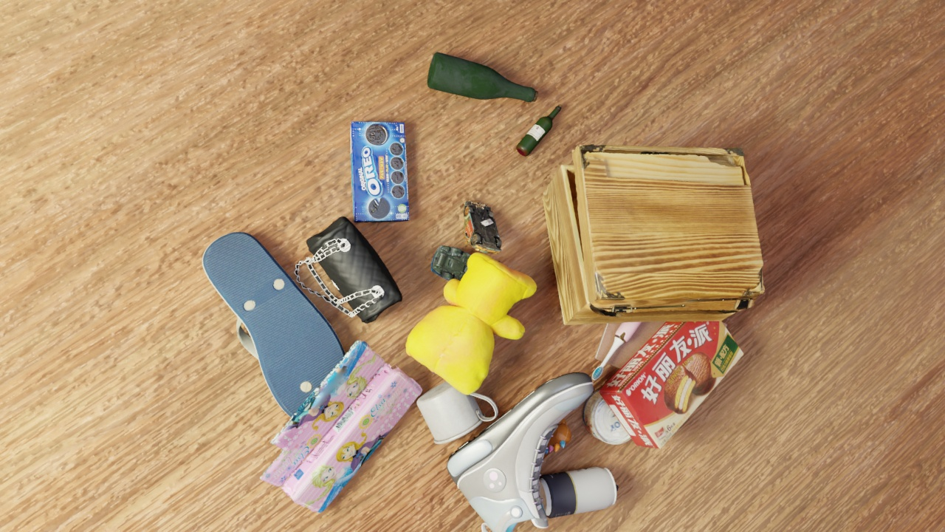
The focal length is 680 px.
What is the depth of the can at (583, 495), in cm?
105.8
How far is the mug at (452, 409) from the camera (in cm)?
99.6
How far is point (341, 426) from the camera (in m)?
0.923
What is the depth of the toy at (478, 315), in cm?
96.1
